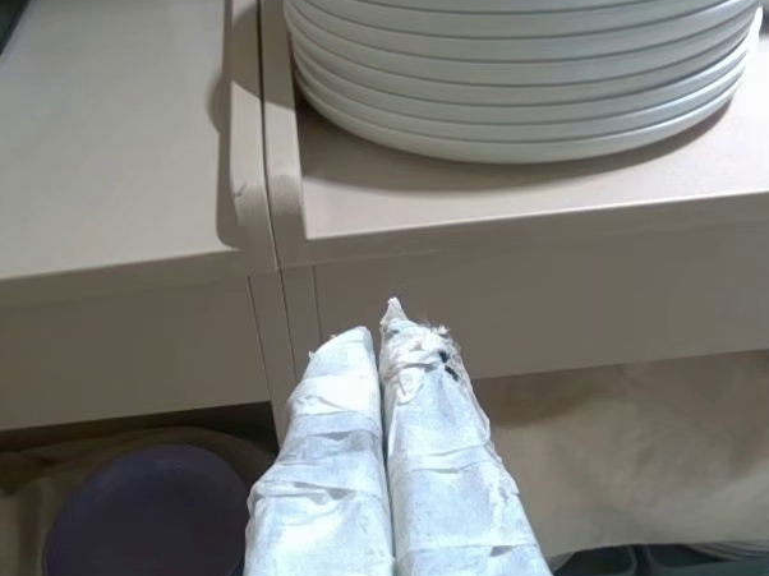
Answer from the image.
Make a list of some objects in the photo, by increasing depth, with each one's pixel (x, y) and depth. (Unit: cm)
1. white plate: [636, 101]; 35.9 cm
2. white plate: [715, 44]; 36.1 cm
3. white plate: [443, 148]; 37.5 cm
4. white plate: [323, 90]; 40.3 cm
5. white plate: [303, 40]; 40.4 cm

